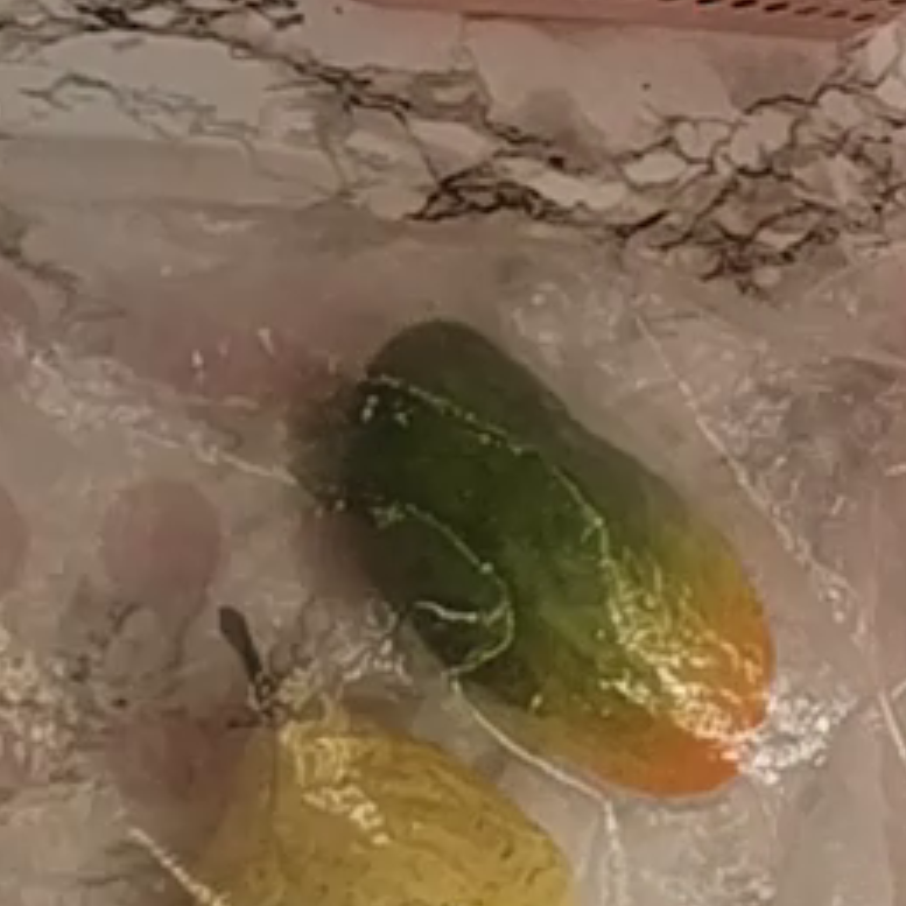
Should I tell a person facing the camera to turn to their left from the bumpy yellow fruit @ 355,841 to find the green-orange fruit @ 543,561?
yes

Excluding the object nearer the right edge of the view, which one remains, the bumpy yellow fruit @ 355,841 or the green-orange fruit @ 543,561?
the bumpy yellow fruit

